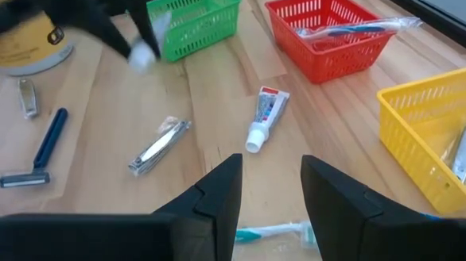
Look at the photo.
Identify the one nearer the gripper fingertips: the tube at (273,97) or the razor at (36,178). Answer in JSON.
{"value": "tube"}
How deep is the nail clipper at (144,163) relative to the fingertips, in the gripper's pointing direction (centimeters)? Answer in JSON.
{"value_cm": 12.9}
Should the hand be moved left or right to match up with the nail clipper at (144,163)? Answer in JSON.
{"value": "left"}
